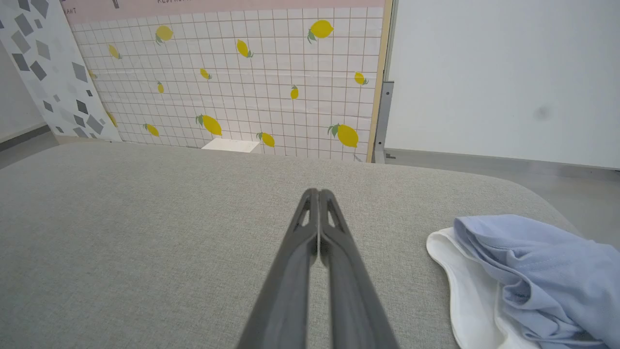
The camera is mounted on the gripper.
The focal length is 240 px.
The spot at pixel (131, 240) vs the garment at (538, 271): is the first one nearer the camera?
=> no
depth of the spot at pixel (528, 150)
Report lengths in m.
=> 0.893 m
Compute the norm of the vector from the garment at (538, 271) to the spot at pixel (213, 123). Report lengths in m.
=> 1.008 m
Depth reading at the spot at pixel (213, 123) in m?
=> 0.968 m
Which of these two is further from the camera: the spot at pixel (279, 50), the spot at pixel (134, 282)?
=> the spot at pixel (279, 50)
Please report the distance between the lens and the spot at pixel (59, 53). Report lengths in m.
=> 0.947 m
